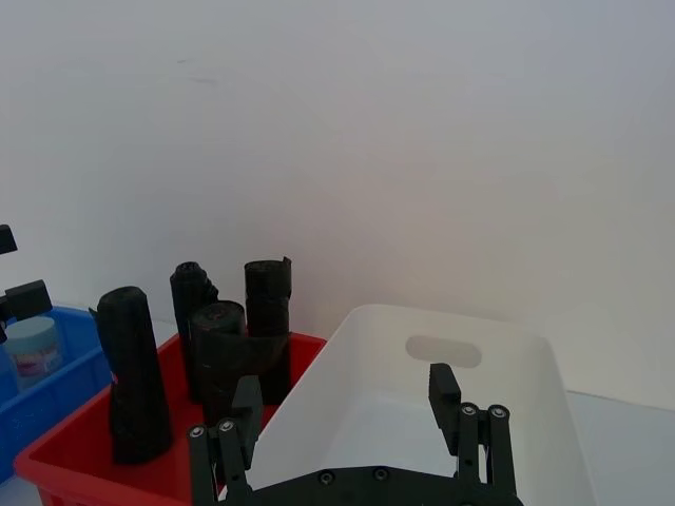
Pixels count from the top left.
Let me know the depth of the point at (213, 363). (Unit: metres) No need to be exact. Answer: About 0.32 m.
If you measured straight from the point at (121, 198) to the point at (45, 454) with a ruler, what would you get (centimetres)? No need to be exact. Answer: About 38 cm.
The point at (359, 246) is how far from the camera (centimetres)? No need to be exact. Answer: About 52 cm.
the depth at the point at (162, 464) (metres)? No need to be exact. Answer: About 0.39 m.
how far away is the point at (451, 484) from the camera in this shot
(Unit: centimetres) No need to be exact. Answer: About 11 cm.
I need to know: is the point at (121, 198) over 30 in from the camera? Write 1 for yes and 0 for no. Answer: 0
